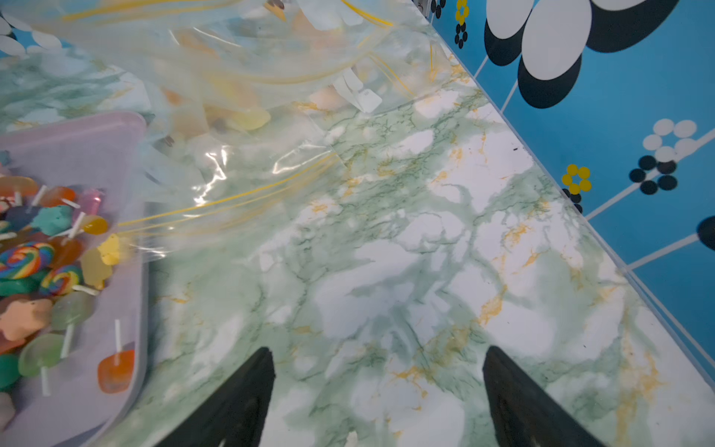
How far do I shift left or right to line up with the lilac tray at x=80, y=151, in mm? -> 284 left
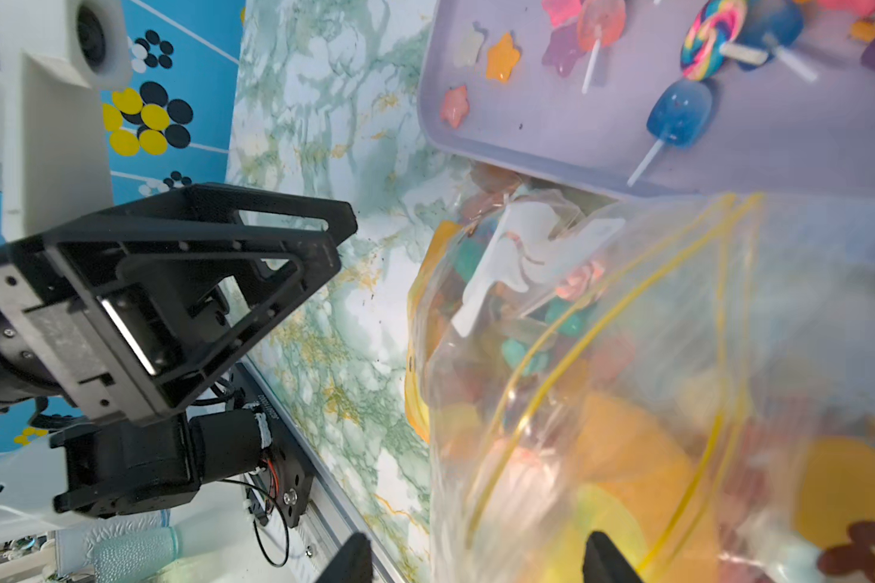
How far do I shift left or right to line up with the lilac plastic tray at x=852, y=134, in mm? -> 127 right
